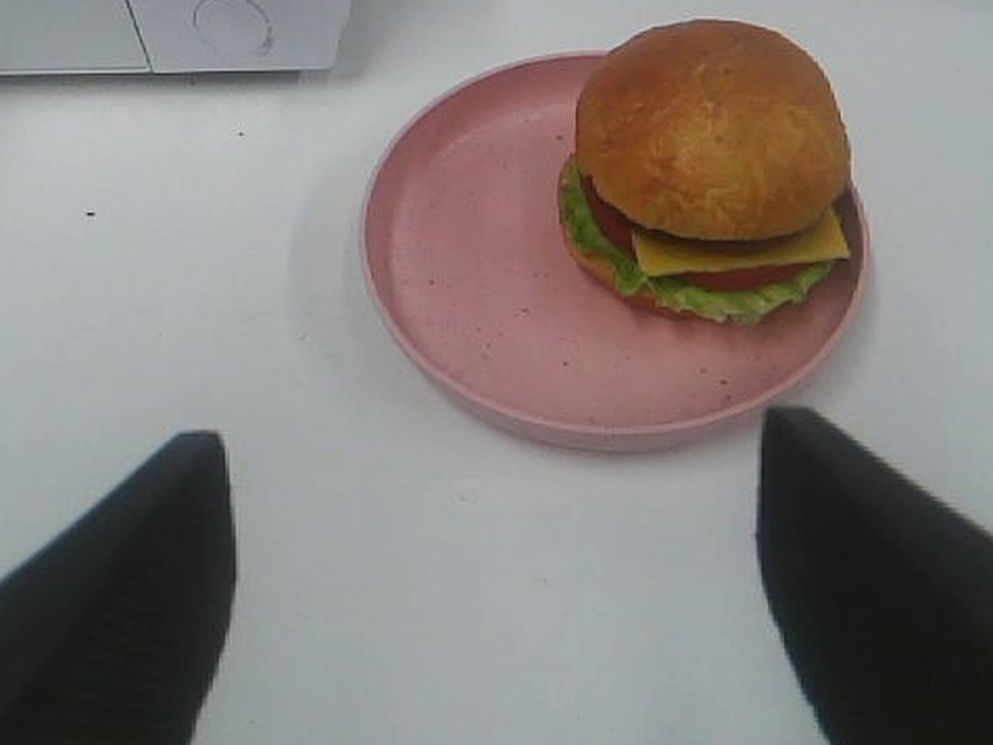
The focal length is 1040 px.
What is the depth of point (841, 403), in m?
0.416
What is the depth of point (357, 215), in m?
0.486
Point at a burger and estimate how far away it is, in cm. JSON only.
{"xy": [704, 174], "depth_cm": 38.0}
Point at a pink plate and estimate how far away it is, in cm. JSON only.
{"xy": [482, 297], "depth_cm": 45.0}
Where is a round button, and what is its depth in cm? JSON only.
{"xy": [232, 26], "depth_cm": 49.6}
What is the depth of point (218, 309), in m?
0.453
